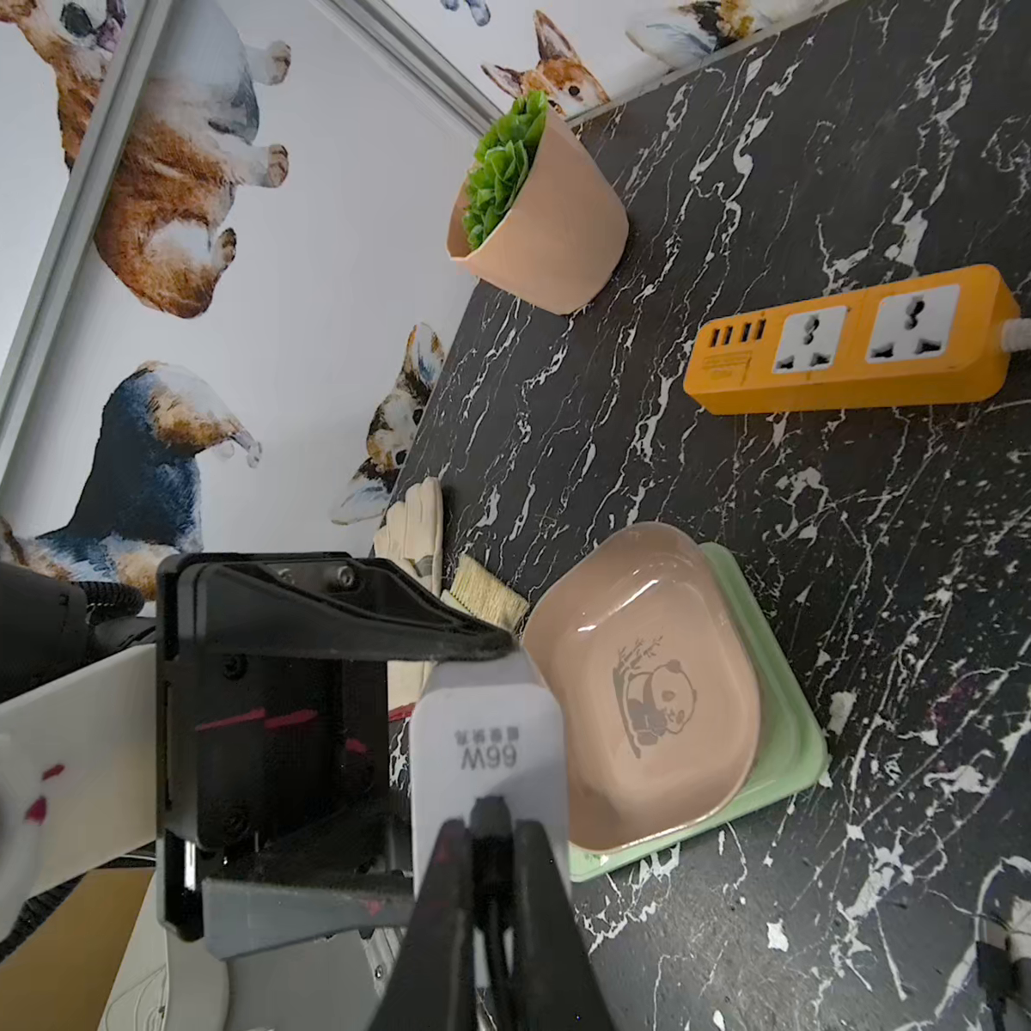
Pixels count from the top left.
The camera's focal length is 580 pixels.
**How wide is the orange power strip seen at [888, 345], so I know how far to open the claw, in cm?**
5.7

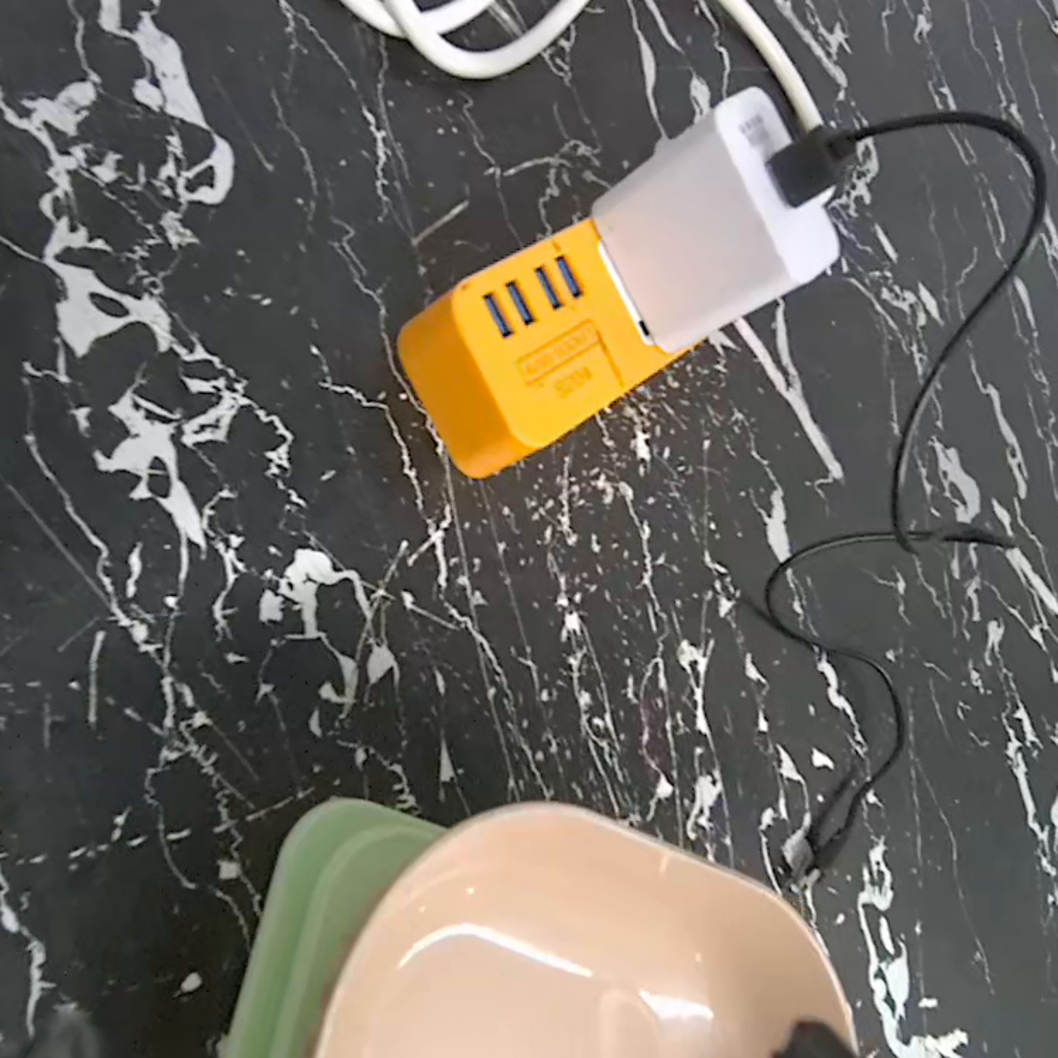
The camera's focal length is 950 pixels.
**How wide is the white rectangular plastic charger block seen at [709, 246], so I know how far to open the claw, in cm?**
5.1

